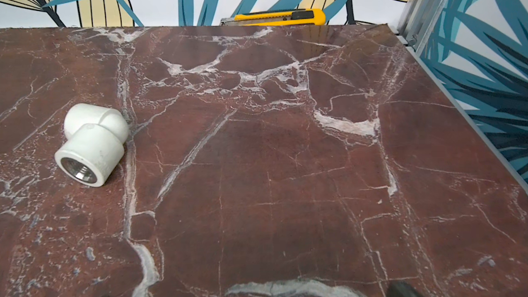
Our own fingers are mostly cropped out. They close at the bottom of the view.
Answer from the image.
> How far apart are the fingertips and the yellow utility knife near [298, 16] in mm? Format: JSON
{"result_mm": 396}
